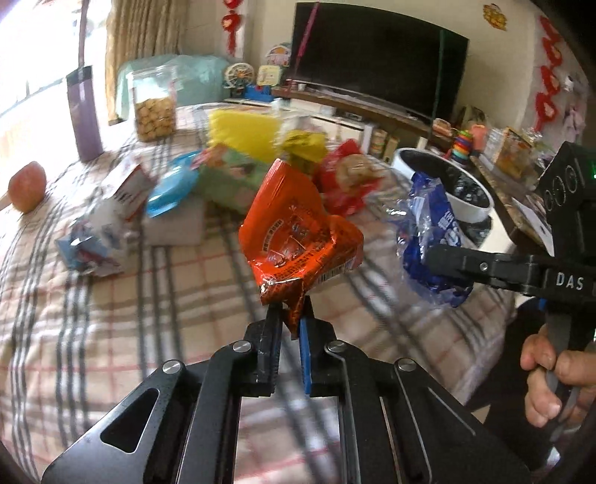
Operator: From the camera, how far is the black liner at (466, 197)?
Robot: 35.3 cm
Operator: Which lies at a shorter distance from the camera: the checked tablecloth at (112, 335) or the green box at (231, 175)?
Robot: the checked tablecloth
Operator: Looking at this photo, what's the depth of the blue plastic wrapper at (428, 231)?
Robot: 12.9 cm
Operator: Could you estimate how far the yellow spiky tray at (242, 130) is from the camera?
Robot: 20.2 cm
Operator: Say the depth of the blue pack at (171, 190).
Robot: 15.1 cm
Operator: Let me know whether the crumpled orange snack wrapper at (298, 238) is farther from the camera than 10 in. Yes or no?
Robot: no
